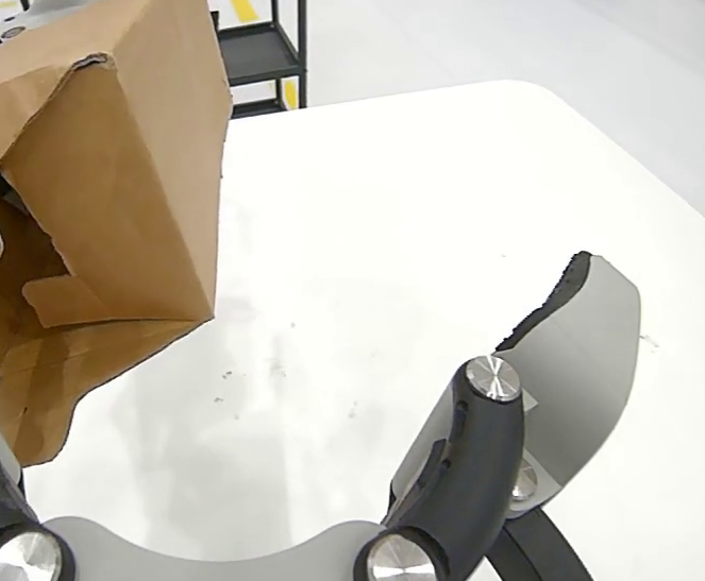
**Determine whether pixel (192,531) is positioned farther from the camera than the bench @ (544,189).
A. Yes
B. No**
B

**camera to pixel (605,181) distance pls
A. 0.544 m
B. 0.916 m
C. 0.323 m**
A

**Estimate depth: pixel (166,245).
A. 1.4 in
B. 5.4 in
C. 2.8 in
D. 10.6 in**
B

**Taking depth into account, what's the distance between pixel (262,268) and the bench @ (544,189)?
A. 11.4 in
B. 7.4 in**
A

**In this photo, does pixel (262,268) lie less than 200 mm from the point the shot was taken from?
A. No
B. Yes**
A

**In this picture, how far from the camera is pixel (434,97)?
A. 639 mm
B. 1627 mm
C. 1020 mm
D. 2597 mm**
A

